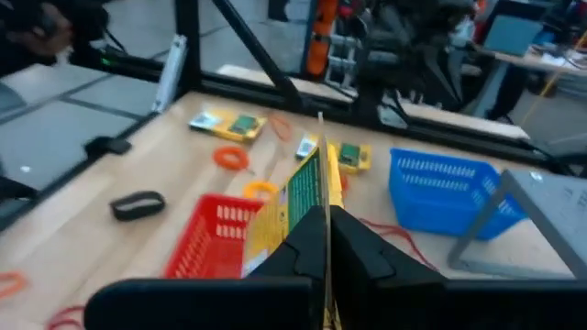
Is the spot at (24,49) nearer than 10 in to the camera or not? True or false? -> false
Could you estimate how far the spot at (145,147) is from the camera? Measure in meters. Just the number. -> 0.446
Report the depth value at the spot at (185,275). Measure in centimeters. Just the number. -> 25.6
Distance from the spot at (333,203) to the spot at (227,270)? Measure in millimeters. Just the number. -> 224
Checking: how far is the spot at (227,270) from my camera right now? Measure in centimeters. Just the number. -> 29.8
